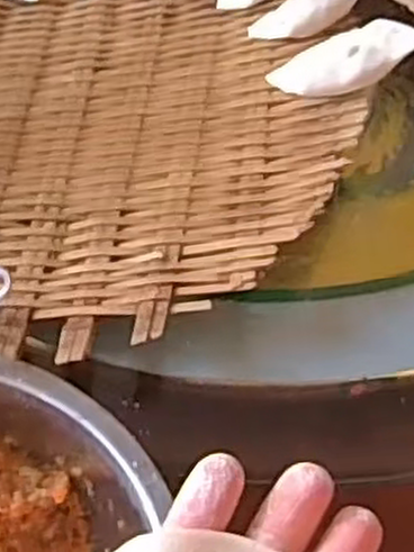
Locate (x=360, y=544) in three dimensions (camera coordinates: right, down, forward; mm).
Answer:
(39, 69, 224)

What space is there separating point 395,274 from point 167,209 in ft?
0.423

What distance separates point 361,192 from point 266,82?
0.090 m

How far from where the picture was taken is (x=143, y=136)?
52.1cm

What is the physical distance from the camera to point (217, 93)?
0.541 m

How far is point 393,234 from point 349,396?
0.110 metres

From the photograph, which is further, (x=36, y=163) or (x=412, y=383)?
(x=36, y=163)

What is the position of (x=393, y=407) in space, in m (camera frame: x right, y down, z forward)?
(0.090, 0.065, 0.435)

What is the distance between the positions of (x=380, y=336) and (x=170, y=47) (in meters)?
0.244

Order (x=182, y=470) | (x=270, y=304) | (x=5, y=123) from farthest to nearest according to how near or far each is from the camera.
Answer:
(x=5, y=123), (x=270, y=304), (x=182, y=470)

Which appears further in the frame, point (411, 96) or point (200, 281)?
point (411, 96)

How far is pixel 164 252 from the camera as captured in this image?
44.9 centimetres

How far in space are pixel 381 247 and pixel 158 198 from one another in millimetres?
126

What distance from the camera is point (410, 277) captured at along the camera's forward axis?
488 millimetres

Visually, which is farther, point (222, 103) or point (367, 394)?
point (222, 103)

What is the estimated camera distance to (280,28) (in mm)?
560

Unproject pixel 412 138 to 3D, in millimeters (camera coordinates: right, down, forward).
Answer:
(124, -83, 555)

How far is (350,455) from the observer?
1.415 feet

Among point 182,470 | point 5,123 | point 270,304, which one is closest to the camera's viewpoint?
point 182,470

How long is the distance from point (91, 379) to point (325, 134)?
7.50 inches

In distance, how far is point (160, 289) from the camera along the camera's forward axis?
42.7 centimetres

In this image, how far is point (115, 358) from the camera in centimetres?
43.0

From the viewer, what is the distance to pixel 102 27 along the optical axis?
59.8 centimetres
